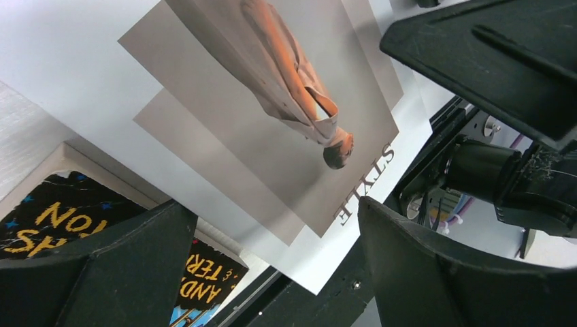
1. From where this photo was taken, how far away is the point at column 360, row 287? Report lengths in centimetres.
32.0
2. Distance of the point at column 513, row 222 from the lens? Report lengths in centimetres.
28.4
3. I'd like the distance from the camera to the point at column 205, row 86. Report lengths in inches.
4.6
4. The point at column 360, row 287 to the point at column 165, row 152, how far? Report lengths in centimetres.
27.7
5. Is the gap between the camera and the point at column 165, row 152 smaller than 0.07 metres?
no
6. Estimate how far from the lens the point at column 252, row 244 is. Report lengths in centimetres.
15.7
